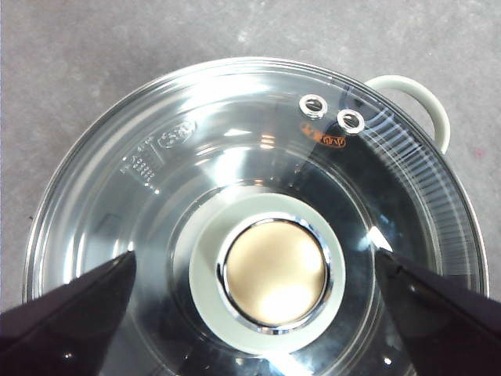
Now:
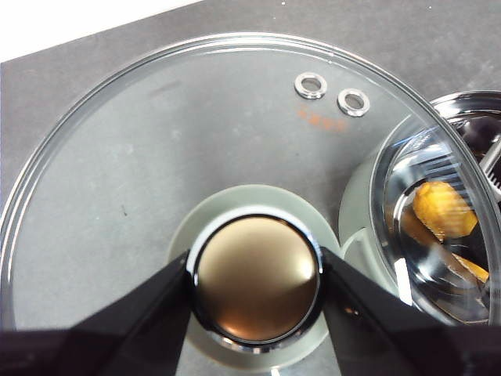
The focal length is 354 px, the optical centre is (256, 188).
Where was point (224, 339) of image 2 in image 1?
moved
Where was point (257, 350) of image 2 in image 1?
moved
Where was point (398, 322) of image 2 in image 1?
on the gripper
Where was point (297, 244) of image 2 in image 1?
moved
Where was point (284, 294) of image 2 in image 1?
moved
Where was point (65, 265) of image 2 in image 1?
out of view
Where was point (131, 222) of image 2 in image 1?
out of view
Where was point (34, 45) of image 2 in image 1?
out of view
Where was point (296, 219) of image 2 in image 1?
moved
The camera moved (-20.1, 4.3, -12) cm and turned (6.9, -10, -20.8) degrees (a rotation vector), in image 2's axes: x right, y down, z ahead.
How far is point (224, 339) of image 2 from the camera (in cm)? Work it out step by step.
Match in image 1: it moved, so can't triangulate
Estimated depth ≈ 10.4 cm
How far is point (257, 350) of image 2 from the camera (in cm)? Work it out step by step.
Match in image 1: it moved, so can't triangulate
Estimated depth ≈ 10.3 cm
